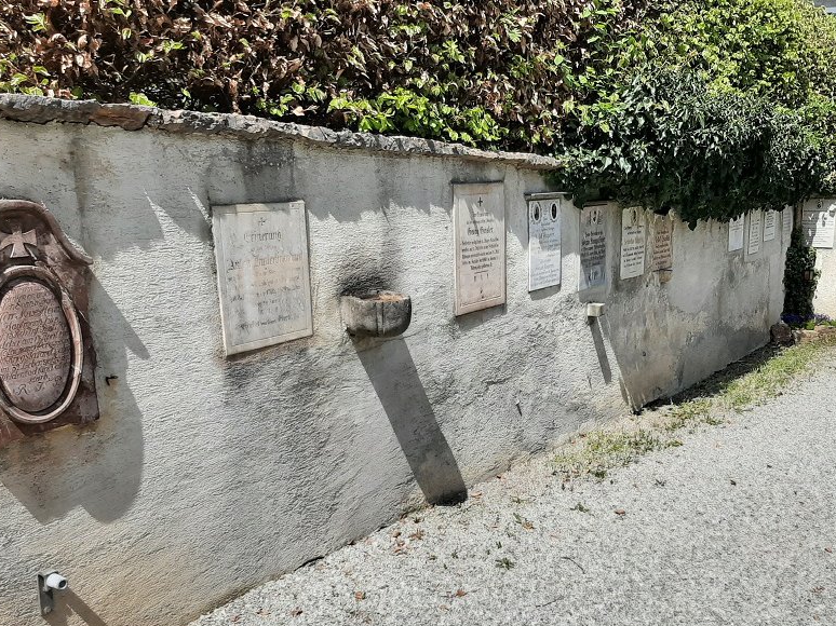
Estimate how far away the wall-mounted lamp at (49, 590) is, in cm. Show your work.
Edge pixels: (47, 571), (47, 615)
Physical size ≈ 18.6 cm
Size in the image = 615 − 571 = 44 px
Focal length ≈ 840 px
Depth = focal length × physical size / size in the image = 840 × 18.6 / 44 = 355.1 cm
